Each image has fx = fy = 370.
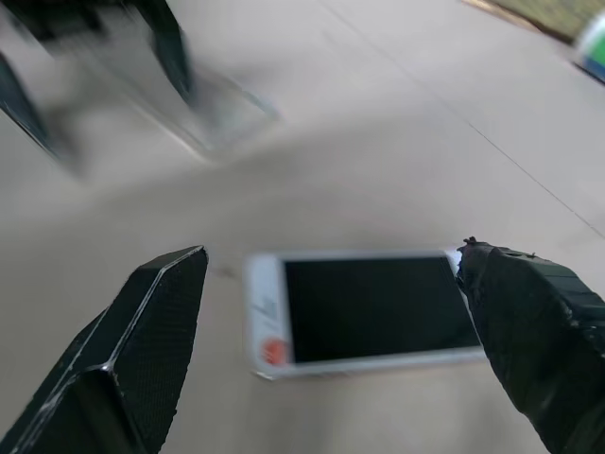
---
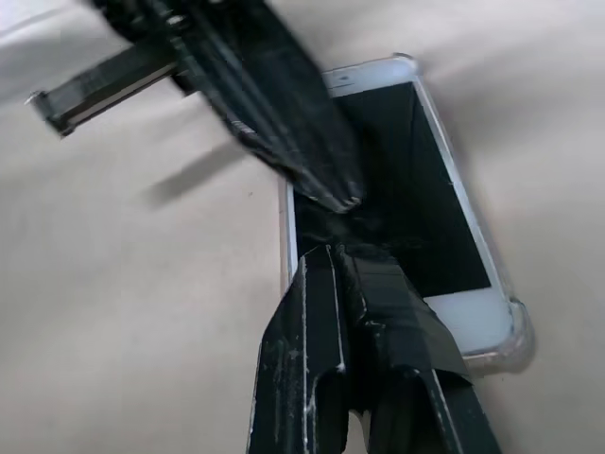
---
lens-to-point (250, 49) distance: 10.2 cm
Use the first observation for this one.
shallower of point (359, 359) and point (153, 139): point (359, 359)
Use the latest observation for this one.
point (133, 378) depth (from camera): 10.0 cm
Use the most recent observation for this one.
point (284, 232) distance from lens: 11.2 cm
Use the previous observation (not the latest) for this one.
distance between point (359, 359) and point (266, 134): 14.2 cm
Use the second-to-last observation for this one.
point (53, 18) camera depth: 18.2 cm
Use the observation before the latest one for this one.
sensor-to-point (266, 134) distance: 23.0 cm
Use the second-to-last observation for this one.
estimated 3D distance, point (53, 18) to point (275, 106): 12.6 cm
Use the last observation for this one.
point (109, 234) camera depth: 12.8 cm
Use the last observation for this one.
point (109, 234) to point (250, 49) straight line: 7.8 cm
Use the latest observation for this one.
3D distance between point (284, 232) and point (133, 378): 5.8 cm
